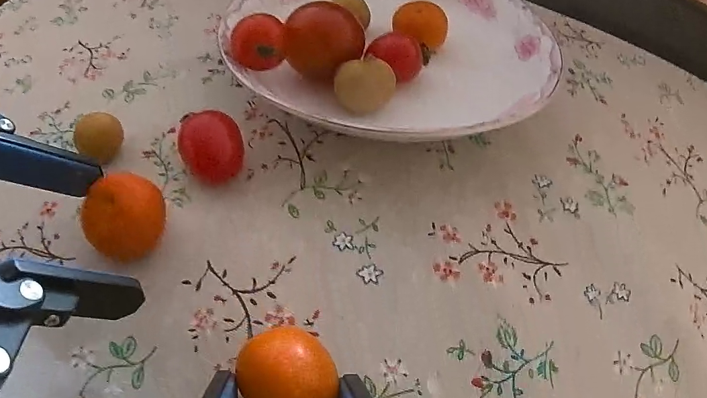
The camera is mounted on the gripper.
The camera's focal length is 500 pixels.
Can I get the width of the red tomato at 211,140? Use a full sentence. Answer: The real-world width of the red tomato at 211,140 is close to 2.9 cm.
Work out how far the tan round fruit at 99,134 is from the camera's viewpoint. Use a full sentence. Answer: The scene depth at the tan round fruit at 99,134 is 22.9 cm.
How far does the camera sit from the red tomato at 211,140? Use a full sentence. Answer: In this image, the depth of the red tomato at 211,140 is roughly 21.3 cm.
